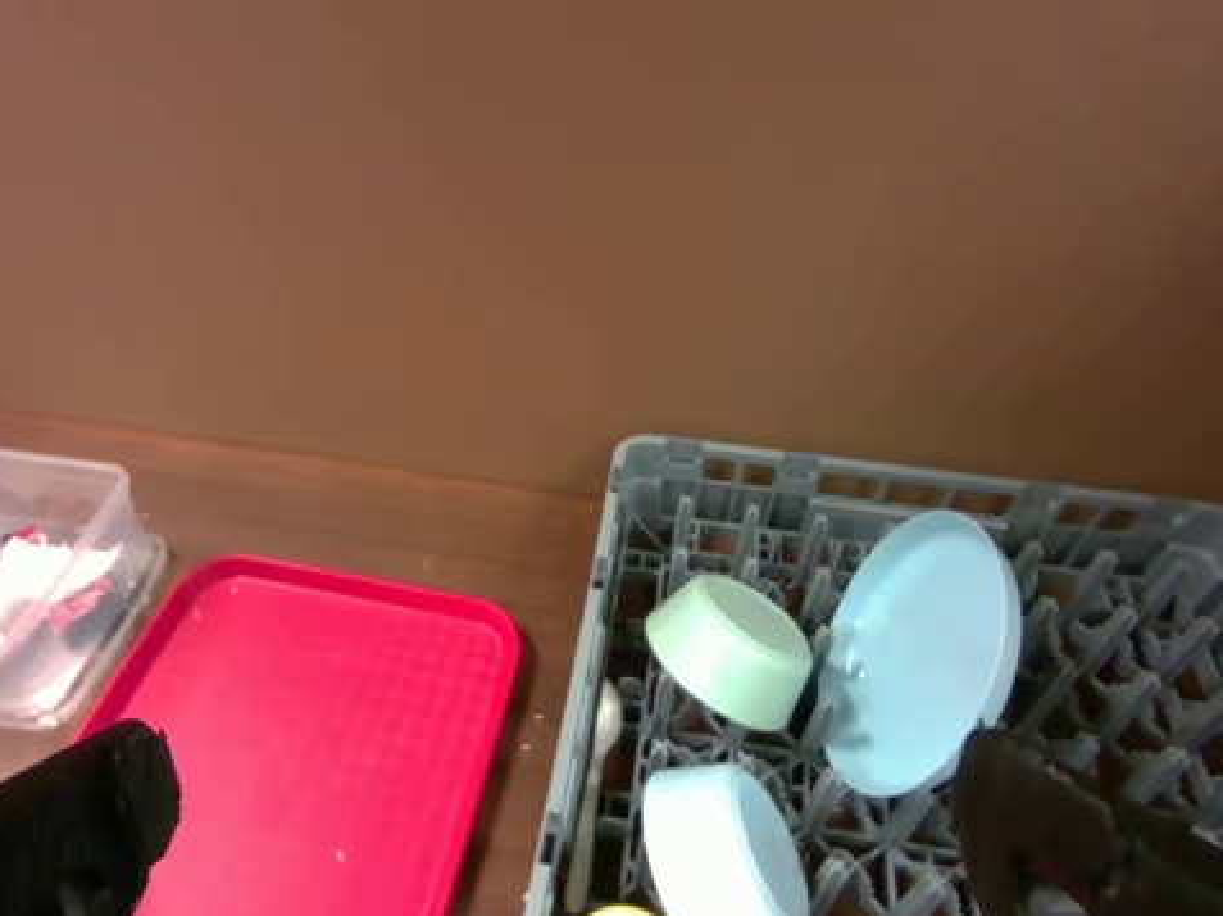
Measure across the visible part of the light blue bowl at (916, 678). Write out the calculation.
True size ≈ 18.4 cm
Edges: (887, 797), (958, 513)
Size in pixels = √((958 - 887)² + (797 - 513)²) = 293 px
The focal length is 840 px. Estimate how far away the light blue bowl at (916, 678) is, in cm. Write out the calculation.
Depth = focal length · true size / size in pixels = 840 · 18.4 / 293 = 52.8 cm
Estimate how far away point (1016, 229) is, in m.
0.524
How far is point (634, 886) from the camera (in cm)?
52.3
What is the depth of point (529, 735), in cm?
61.4
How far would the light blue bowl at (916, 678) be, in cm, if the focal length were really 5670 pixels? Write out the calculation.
Depth = focal length · true size / size in pixels = 5670 · 18.4 / 293 = 356.1 cm
